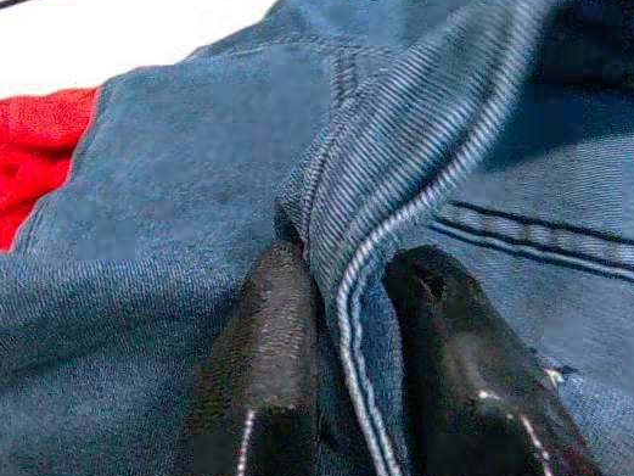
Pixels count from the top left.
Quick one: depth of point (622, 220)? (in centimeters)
10.5
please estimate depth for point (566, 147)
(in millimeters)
116
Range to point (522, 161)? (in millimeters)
117
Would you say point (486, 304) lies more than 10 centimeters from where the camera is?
no
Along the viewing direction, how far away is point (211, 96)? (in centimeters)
16.1
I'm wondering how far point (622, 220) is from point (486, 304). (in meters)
0.054
